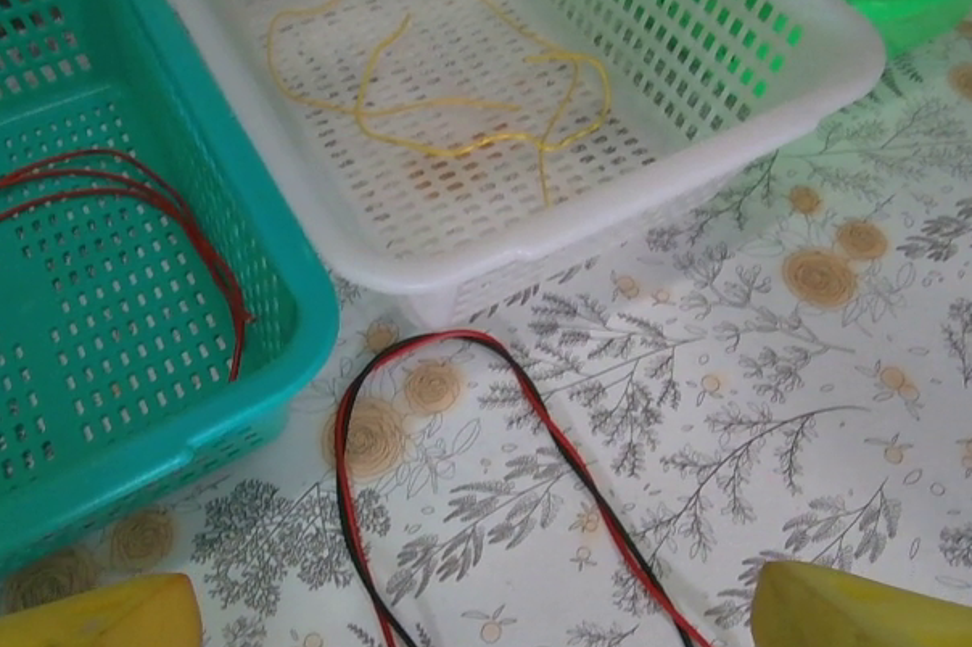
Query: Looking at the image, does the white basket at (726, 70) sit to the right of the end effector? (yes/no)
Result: Yes
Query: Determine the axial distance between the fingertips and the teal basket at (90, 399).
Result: 19.5 centimeters
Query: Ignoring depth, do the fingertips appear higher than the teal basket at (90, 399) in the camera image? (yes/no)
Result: No
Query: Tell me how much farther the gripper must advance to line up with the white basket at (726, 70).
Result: 29.7 centimeters
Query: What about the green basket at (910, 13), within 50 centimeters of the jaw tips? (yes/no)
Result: Yes
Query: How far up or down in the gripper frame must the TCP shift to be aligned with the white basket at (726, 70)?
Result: 7.1 centimeters up
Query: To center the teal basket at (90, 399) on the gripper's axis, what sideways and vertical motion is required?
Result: 18.3 centimeters left, 7.3 centimeters down
